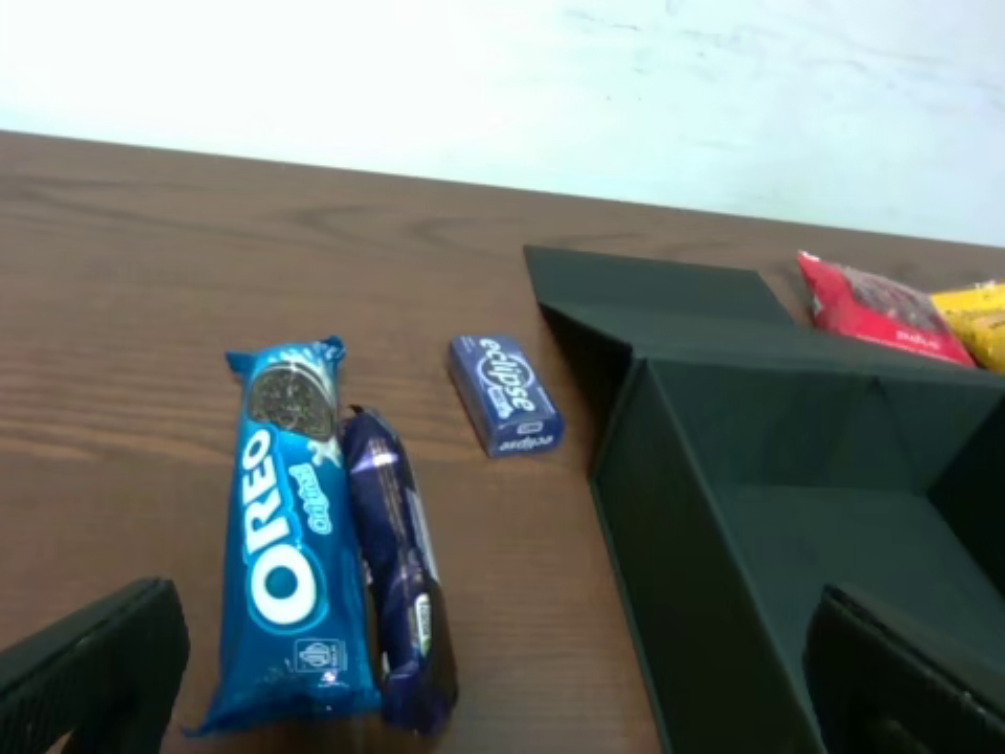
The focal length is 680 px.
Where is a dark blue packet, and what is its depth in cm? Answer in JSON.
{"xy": [417, 681], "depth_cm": 21.9}
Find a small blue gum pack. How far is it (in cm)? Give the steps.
Location: (511, 409)
Opposite edges: (468, 411), (535, 377)
Span in pixels = sqrt((535 - 468)^2 + (411 - 377)^2) = 75 px
Actual span: about 4.0 cm
Distance from the camera = focal length * actual span / span in pixels = 680 * 4.0 / 75 = 36.3 cm
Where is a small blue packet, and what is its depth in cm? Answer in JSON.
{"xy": [298, 673], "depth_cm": 21.0}
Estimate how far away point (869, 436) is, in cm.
34.1
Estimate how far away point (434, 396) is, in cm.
37.4
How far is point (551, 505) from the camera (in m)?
0.327
